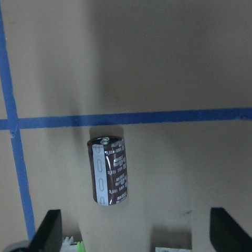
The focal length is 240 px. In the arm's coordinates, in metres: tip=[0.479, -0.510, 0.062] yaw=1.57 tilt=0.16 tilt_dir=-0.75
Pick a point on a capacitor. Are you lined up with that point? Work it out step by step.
Capacitor: pixel (107, 171)
Going straight down, the gripper lands at: (135, 176)
Error right in the picture: about -0.021 m
Error up in the picture: about 0.017 m
Picture right, in the arm's axes = (cos(yaw), sin(yaw)) = (cos(1.57), sin(1.57)) = (0.001, 1.000)
Picture up, in the arm's axes = (-sin(yaw), cos(yaw)) = (-1.000, 0.001)
Move = error right * picture right + error up * picture up = -0.021 * (0.001, 1.000) + 0.017 * (-1.000, 0.001) = (-0.017, -0.021) m
Target = tip + move = (0.479, -0.510) + (-0.017, -0.021) = (0.462, -0.531) m
Distance to move = sqrt((-0.017)^2 + (-0.021)^2) = 0.027 m
Lined up (within 0.02 m)? 0.027 >= 0.02, so no
